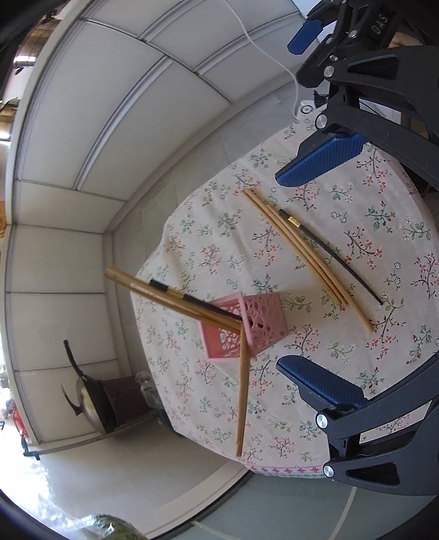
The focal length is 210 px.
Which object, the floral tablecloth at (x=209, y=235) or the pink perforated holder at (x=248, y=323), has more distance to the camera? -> The floral tablecloth.
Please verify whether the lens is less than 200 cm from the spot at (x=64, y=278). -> Yep.
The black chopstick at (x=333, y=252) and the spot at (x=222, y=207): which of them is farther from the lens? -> The spot at (x=222, y=207).
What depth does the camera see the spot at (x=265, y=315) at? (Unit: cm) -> 25.3 cm.
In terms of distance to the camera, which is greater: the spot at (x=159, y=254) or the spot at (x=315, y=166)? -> The spot at (x=159, y=254).
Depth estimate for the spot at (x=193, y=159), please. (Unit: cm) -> 82.2 cm.
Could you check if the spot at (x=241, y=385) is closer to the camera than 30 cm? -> Yep.
